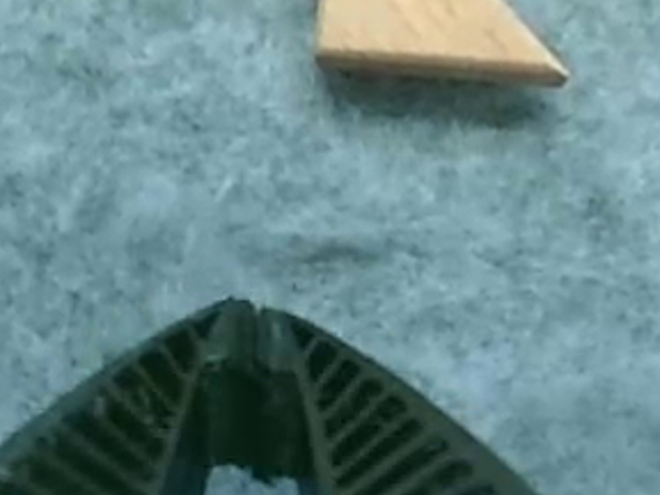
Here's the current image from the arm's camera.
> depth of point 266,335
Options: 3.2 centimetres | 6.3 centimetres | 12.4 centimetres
12.4 centimetres
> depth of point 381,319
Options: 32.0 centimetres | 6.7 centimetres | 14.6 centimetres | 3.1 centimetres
14.6 centimetres
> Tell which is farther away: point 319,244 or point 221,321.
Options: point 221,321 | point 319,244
point 319,244
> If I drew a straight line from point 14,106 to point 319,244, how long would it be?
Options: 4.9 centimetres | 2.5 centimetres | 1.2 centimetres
4.9 centimetres
